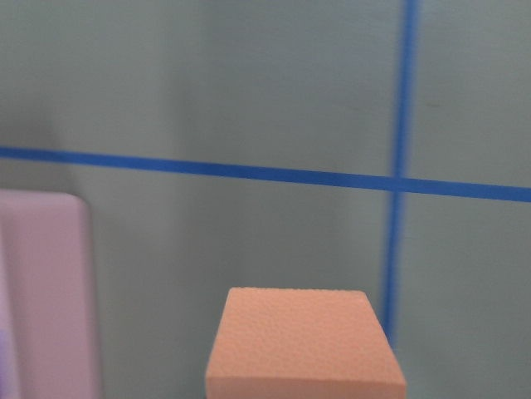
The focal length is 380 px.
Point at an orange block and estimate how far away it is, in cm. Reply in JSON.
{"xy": [288, 344], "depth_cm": 11.1}
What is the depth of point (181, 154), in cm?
30.2
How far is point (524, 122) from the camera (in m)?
0.26
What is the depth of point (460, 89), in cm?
26.5
